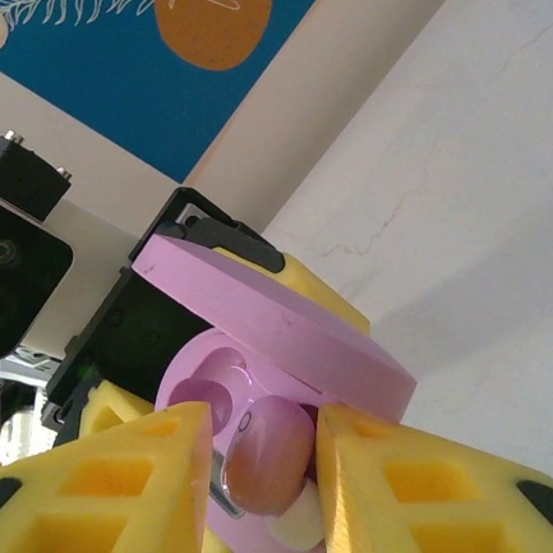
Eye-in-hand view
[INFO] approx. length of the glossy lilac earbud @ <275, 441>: 0.8 inches
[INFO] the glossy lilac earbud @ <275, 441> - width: 0.6 inches
